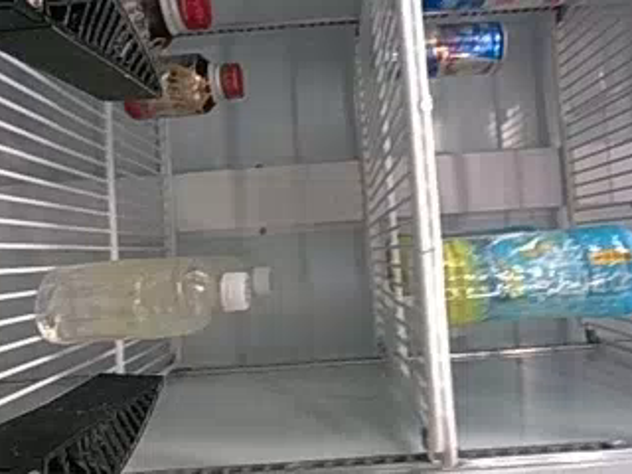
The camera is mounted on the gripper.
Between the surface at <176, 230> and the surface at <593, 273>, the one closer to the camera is the surface at <593, 273>.
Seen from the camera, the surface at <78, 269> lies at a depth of 331mm.
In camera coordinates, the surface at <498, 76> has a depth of 621mm.
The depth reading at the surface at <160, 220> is 602mm.
